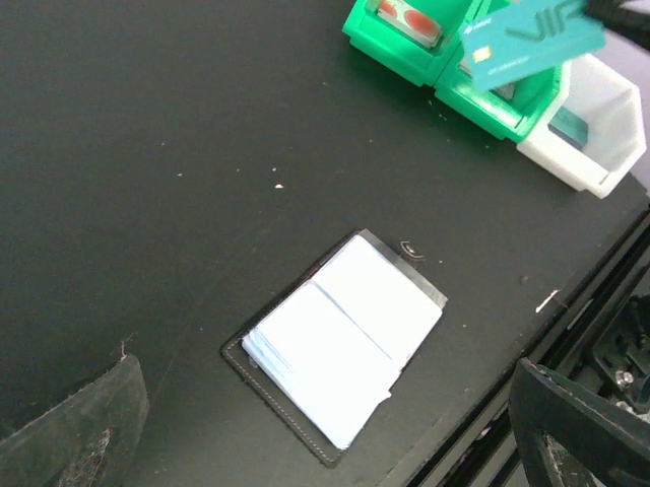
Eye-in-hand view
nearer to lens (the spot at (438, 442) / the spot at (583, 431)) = the spot at (583, 431)
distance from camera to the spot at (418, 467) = 273 mm
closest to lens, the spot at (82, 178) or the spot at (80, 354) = the spot at (80, 354)
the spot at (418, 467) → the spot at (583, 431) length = 238 mm
